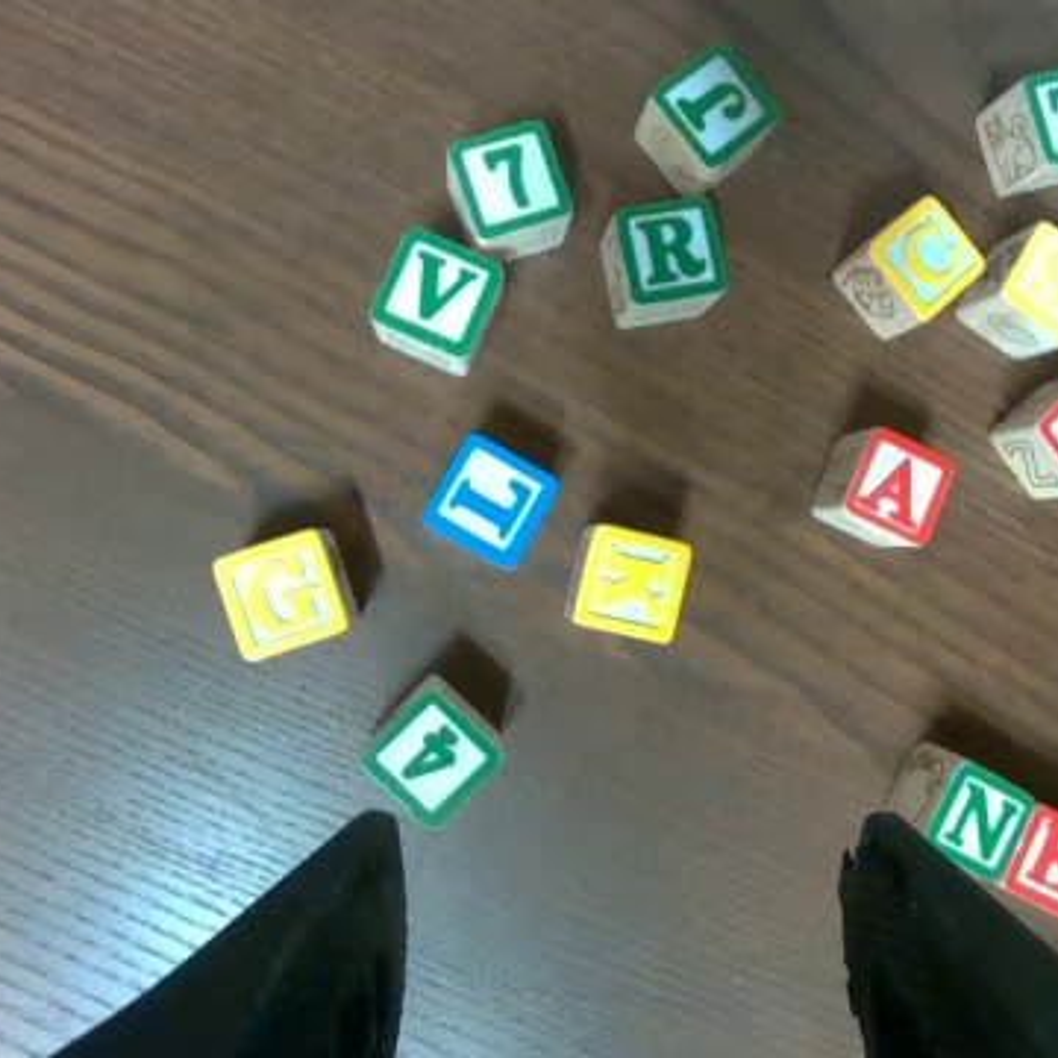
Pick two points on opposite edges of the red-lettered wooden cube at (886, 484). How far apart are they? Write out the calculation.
True span ≈ 3.3 cm
Opposite edges: (862, 539), (906, 440)
Span in pixels = √((906 − 862)² + (539 − 440)²) = 108 px
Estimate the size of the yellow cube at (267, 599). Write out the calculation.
True span ≈ 3.3 cm
Opposite edges: (227, 613), (341, 575)
Span in pixels = √((341 − 227)² + (613 − 575)²) = 120 px
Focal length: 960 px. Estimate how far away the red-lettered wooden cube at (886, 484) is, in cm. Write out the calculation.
Distance = focal length × true span ÷ span in pixels = 960 × 3.3 ÷ 108 = 29.3 cm
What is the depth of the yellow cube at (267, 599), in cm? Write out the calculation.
Distance = focal length × true span ÷ span in pixels = 960 × 3.3 ÷ 120 = 26.4 cm
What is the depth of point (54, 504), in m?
0.283
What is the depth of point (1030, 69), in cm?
33.6
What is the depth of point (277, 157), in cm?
29.4
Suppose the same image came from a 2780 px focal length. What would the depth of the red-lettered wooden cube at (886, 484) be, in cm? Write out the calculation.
Distance = focal length × true span ÷ span in pixels = 2780 × 3.3 ÷ 108 = 84.9 cm
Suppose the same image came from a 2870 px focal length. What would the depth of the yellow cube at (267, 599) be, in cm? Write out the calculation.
Distance = focal length × true span ÷ span in pixels = 2870 × 3.3 ÷ 120 = 78.9 cm
